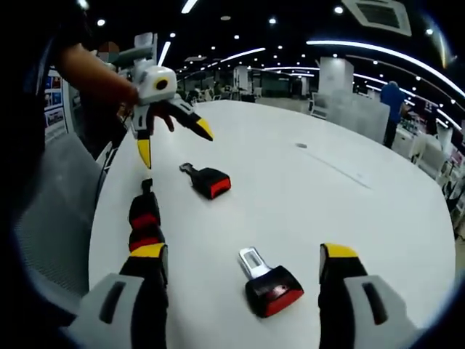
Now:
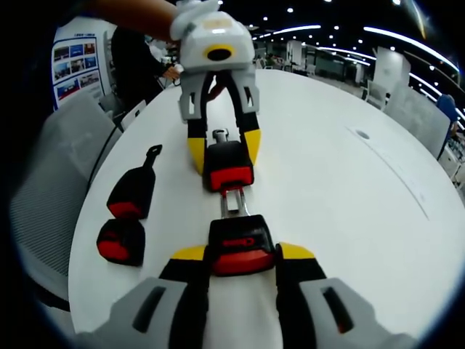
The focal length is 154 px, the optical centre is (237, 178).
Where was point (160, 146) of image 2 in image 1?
[151, 179]
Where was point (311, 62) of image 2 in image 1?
[257, 84]
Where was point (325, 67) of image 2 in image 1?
[271, 87]
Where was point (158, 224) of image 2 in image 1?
[170, 227]
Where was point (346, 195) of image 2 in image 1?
[288, 187]
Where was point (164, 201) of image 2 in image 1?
[169, 213]
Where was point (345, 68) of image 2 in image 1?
[291, 84]
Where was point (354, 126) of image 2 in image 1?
[293, 139]
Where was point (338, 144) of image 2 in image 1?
[280, 156]
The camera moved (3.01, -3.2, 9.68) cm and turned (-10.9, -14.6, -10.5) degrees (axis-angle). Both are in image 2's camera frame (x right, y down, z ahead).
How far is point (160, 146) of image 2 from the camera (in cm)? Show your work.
Match in image 1: (151, 179)
Lens distortion: too large to triangulate
Depth ≈ 24.5 cm
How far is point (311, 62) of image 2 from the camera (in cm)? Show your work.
Match in image 1: (257, 84)
Lens distortion: too large to triangulate
Depth ≈ 369.1 cm
